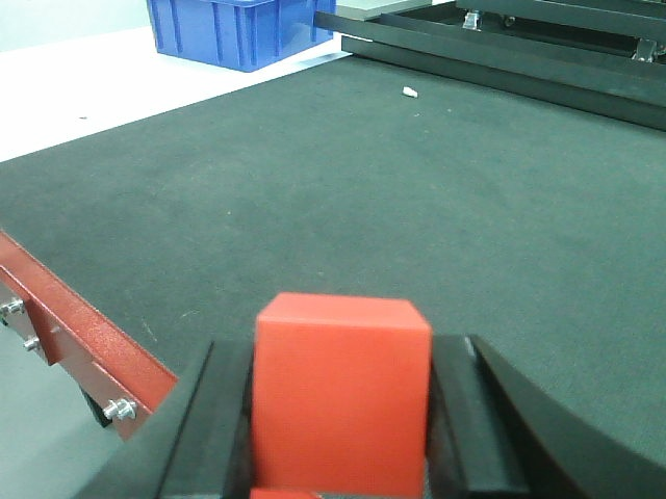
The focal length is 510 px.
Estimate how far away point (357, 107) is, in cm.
94.2
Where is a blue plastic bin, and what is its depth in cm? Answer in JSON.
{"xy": [244, 35], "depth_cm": 117.0}
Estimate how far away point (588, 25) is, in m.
1.27
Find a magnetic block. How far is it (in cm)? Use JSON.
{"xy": [343, 361], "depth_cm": 9.7}
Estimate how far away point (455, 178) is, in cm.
72.5
